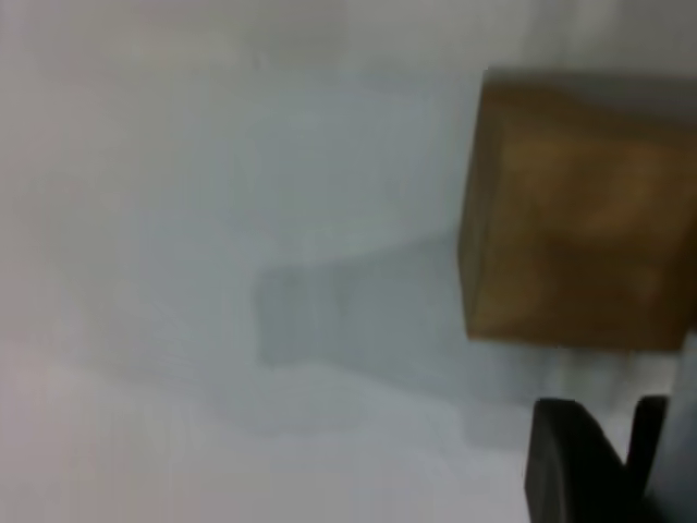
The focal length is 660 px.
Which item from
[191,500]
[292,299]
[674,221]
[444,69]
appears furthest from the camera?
[191,500]

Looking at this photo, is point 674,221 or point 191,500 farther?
point 191,500

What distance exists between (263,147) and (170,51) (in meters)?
0.025

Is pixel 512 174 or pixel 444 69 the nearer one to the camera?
pixel 512 174

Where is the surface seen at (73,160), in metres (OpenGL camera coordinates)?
(-0.058, 0.023, -0.144)

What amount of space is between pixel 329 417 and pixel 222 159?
0.072m

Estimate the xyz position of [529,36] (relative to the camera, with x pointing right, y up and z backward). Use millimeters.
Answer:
(34, 42, -121)

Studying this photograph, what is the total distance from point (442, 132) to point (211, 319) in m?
0.071

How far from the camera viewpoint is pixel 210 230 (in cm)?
14.9

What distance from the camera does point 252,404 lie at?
172 millimetres

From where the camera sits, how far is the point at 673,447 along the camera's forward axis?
0.108m

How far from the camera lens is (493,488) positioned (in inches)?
6.96

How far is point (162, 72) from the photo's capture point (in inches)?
5.23

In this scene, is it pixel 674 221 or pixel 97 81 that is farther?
pixel 97 81

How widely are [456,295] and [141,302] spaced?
0.075 meters

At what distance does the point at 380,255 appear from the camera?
14.7 centimetres

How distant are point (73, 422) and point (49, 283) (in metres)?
0.043

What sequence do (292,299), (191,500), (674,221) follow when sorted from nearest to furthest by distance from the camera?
(674,221)
(292,299)
(191,500)

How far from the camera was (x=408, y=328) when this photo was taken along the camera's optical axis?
0.156 meters

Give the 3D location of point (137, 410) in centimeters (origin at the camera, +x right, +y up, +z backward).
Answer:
(-5.4, -3.8, -17.6)

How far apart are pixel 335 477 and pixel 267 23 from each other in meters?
0.118

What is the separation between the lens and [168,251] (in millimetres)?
152

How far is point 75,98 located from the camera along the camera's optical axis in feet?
0.450
